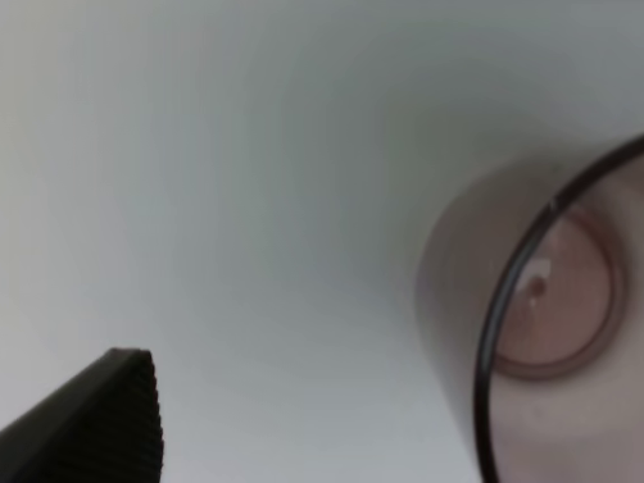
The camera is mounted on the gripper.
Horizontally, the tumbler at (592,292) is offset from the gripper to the right.
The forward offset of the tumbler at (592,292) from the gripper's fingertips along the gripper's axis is 2.7 inches.
